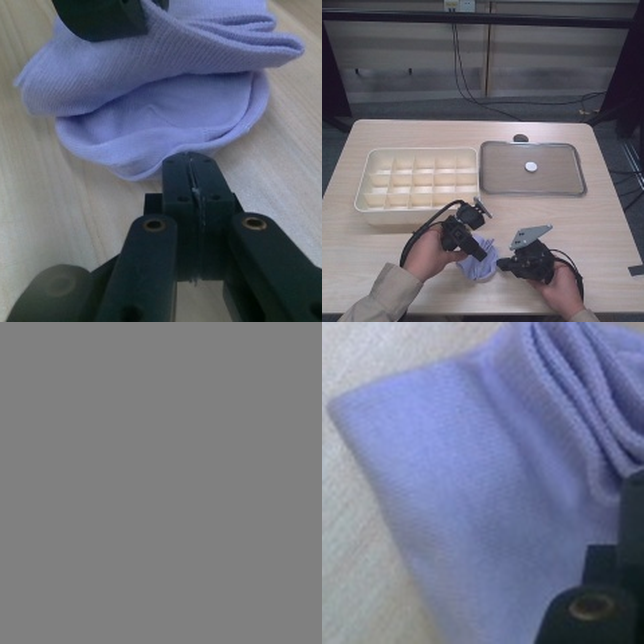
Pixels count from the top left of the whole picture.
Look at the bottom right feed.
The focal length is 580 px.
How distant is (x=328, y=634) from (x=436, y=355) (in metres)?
0.068

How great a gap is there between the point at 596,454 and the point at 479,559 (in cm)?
3.3

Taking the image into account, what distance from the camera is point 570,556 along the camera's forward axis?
0.426 feet

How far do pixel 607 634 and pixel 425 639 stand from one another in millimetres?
80

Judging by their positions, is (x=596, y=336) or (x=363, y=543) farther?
(x=363, y=543)

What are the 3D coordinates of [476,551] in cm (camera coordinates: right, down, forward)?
(-0.1, 1.4, 12.5)

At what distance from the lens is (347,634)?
0.143m

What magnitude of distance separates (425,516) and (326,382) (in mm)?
42

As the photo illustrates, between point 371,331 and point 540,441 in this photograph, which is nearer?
point 540,441

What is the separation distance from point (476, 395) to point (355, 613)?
0.187 feet

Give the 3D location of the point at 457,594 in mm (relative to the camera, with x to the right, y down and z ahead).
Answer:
(-5, 23, 126)

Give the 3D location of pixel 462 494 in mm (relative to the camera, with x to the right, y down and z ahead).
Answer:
(-3, 2, 124)

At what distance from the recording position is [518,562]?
12.8 centimetres

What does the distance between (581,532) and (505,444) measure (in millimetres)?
25

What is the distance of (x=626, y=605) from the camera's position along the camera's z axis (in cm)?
6.8

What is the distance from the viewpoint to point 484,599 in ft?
0.412

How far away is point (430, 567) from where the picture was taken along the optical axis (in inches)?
5.03

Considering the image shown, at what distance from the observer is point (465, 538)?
0.124m

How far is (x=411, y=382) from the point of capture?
0.452ft

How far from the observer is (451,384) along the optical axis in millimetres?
130
